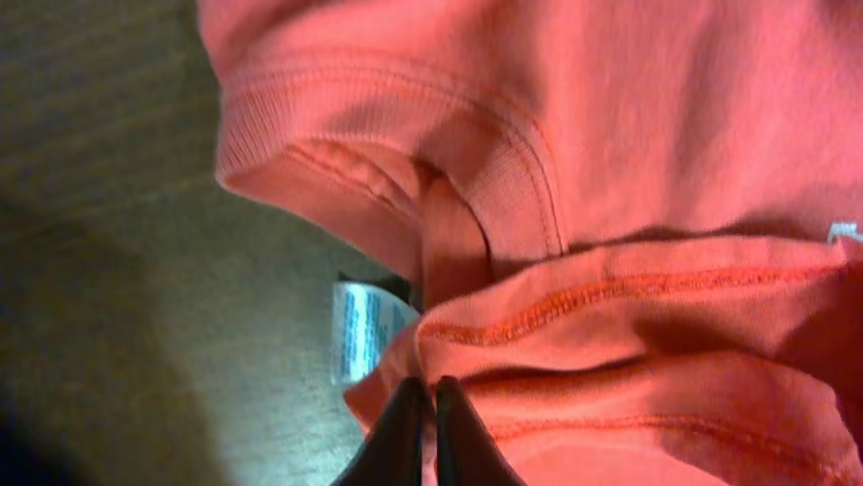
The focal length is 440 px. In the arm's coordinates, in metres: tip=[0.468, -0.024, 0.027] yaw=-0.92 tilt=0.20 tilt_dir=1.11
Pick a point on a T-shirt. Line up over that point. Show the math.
T-shirt: pixel (583, 157)
Going straight down, the gripper lands at: (431, 378)
Error right in the picture ≈ 0.035 m
Error up in the picture ≈ 0.050 m
Picture right, in the arm's axes = (cos(yaw), sin(yaw)) = (cos(-0.92), sin(-0.92)) = (0.606, -0.796)
Picture up, in the arm's axes = (-sin(yaw), cos(yaw)) = (0.796, 0.606)
Move = error right × picture right + error up × picture up = 0.035 × (0.606, -0.796) + 0.050 × (0.796, 0.606) = (0.061, 0.002) m
Goal = tip + move = (0.468, -0.024) + (0.061, 0.002) = (0.529, -0.022) m
Distance to move = √(0.061² + 0.002²) = 0.061 m
Lined up before the move (within 0.02 m)? 0.061 ≥ 0.02, so no
